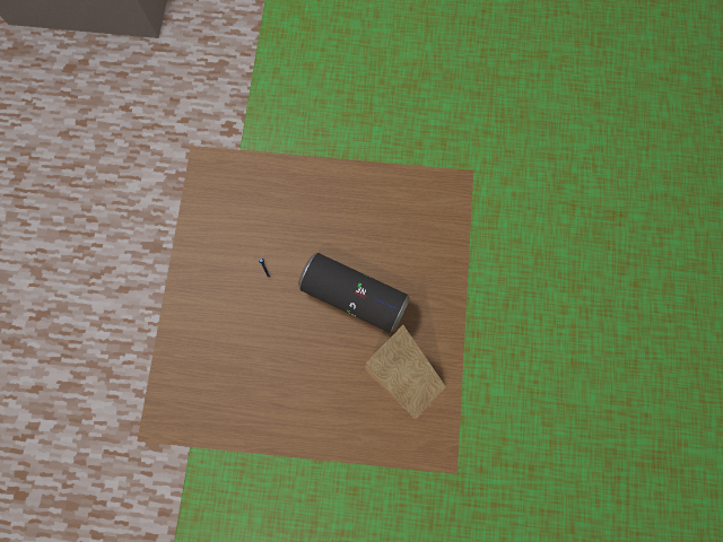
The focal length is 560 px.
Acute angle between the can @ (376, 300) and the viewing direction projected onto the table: 64°
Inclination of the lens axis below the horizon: 76°
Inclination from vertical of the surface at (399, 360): 35°
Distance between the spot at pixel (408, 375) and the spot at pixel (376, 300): 10cm
